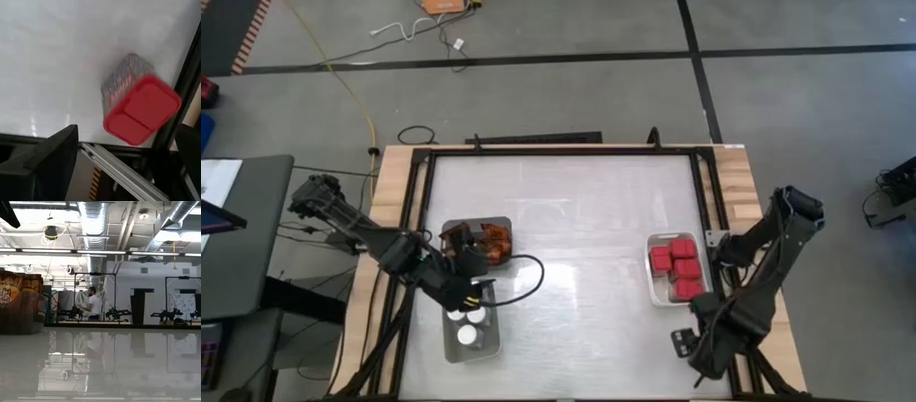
- the lone red cube-like box @ 140,109 depth (from camera) (centimetres): 15.1
- deeper of pixel 69,168 and pixel 123,172: pixel 123,172
- the lone red cube-like box @ 140,109 to pixel 151,86 straight line (centimetres): 2.1
- range pixel 69,168 to pixel 104,10 (centimetres): 16.1
- closest to lens, pixel 151,86 or pixel 49,150: pixel 49,150
